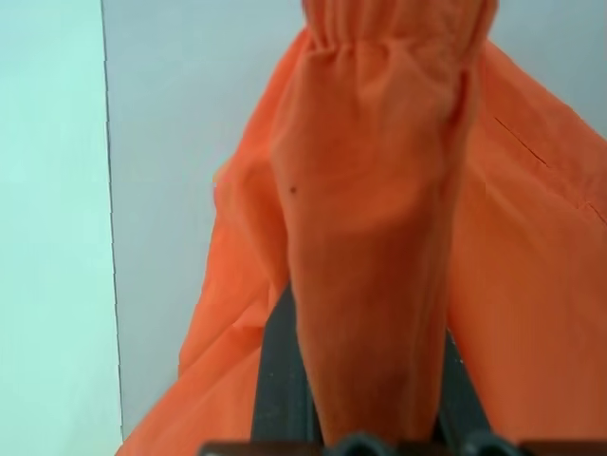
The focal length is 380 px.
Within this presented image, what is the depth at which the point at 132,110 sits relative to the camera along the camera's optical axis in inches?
10.59

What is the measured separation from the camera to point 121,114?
27.1 centimetres

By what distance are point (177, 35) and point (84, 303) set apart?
201 mm

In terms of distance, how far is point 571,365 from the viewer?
14.9 centimetres

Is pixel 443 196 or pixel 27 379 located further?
pixel 27 379

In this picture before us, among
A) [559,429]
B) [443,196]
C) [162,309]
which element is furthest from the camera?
[162,309]

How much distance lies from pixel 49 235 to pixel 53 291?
4.2cm

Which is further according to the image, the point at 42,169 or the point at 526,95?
the point at 42,169

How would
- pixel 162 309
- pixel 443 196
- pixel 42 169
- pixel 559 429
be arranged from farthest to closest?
pixel 42 169 > pixel 162 309 > pixel 559 429 > pixel 443 196

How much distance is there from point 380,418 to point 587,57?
9.44 inches

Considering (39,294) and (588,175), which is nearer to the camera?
(588,175)

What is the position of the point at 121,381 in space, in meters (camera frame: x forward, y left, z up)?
(0.220, 0.107, -0.090)

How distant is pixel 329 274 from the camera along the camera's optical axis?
0.274 ft

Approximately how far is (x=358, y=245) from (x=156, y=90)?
24.1cm

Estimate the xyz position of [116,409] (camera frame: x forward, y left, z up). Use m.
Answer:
(0.217, 0.110, -0.105)

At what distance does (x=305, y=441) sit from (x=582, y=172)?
168 mm

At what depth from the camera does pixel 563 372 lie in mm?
149

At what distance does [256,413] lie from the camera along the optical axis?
6.5cm

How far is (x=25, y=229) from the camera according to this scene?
0.892 feet

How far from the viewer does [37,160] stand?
287 millimetres

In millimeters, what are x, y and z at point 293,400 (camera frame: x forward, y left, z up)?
(66, 2, -30)

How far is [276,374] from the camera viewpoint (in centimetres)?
6.8
